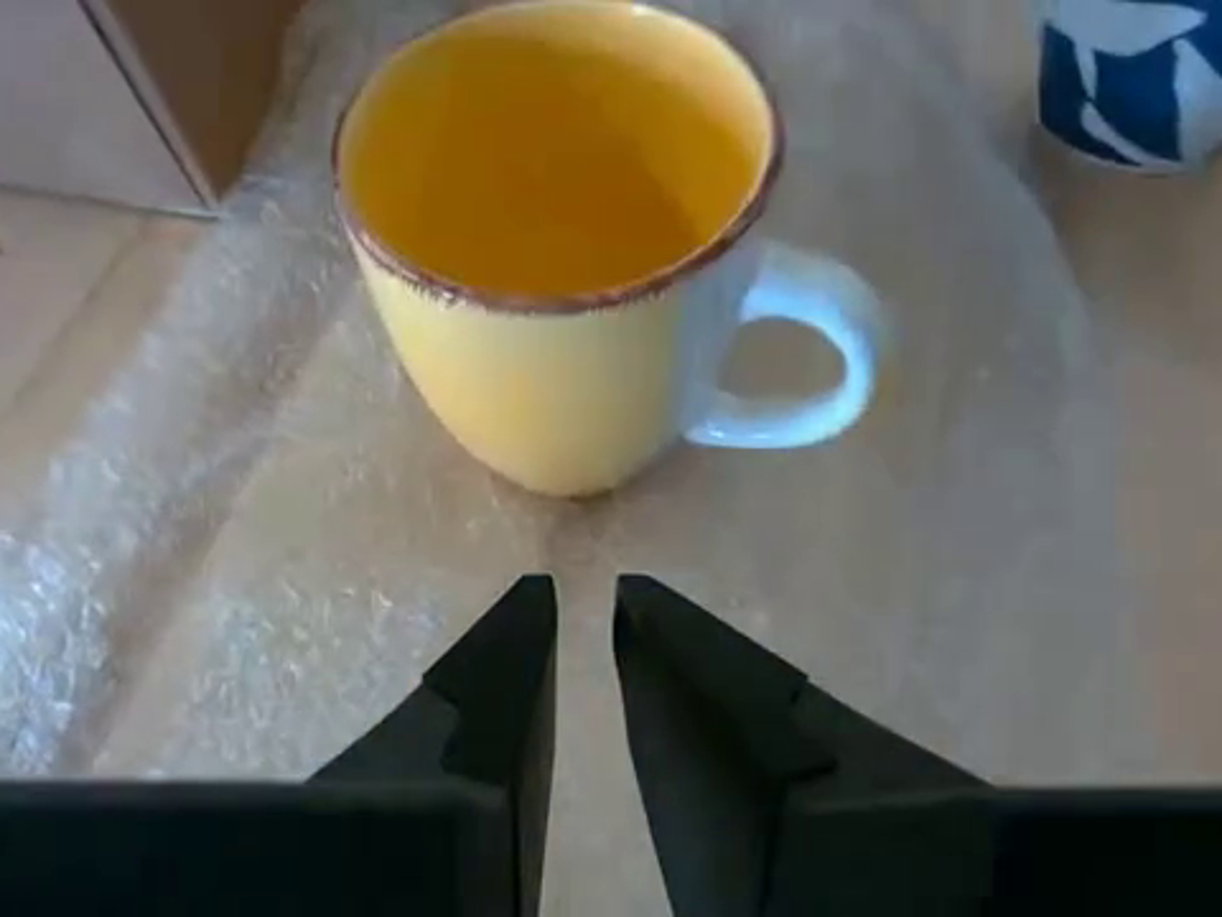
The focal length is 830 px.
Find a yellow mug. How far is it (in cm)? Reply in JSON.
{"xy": [558, 138], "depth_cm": 20.7}
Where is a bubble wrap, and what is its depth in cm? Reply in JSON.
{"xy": [263, 546], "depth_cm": 23.7}
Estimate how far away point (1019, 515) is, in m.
0.22
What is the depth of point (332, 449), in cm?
25.0
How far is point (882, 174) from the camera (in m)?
0.28
